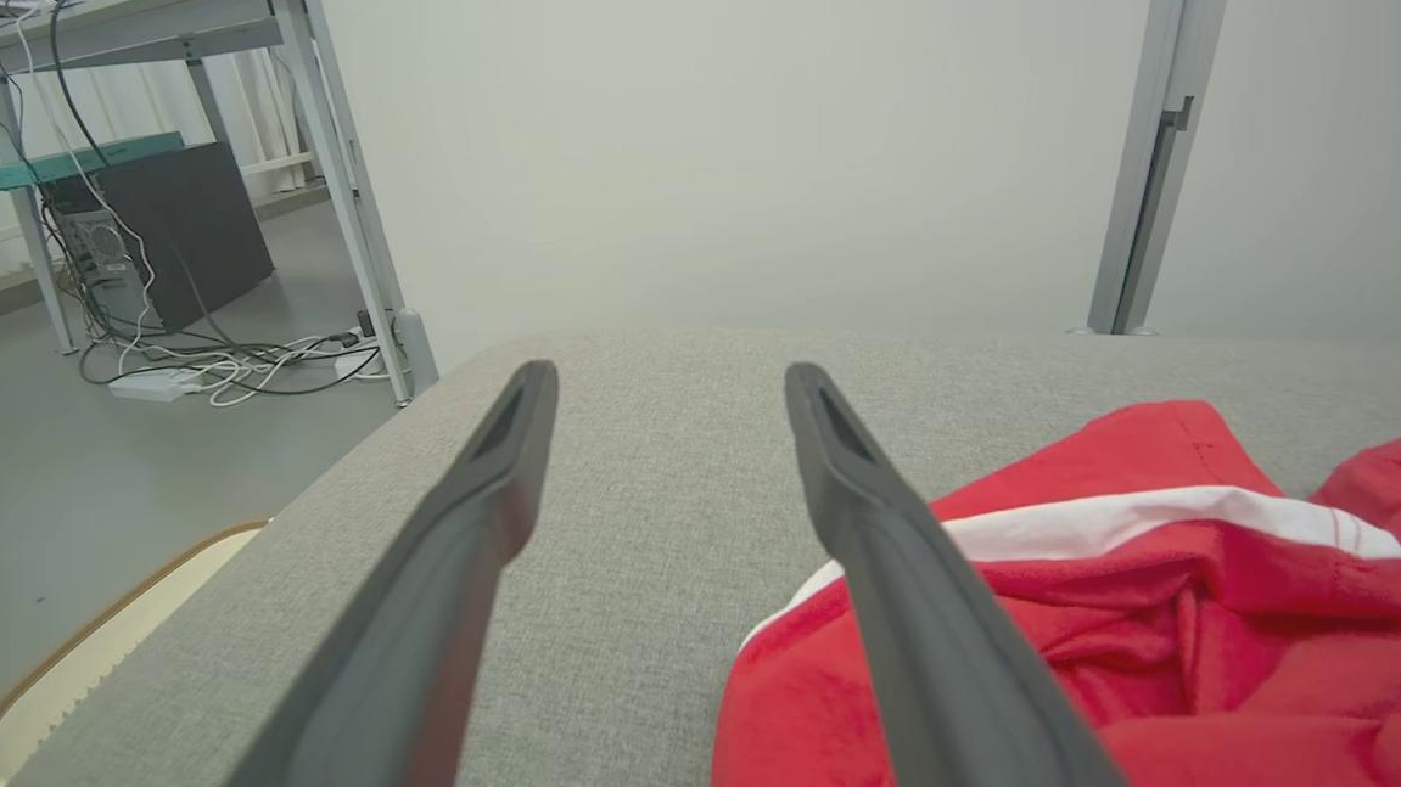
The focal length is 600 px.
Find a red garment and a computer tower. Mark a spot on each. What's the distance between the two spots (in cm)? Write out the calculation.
Red garment: pixel (1254, 652), depth ~ 18.5 cm
Computer tower: pixel (172, 190), depth ~ 161.1 cm
Difference in the image plane ~ 170.1 cm
Depth difference = 161.1 - 18.5 = 142.6 cm
Straight-line distance = sqrt(difference in the image plane**2 + depth difference**2) = sqrt(170.1**2 + 142.6**2) = 222.0 cm
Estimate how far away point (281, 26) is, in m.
0.870
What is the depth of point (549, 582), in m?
0.267
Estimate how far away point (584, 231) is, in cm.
84.0
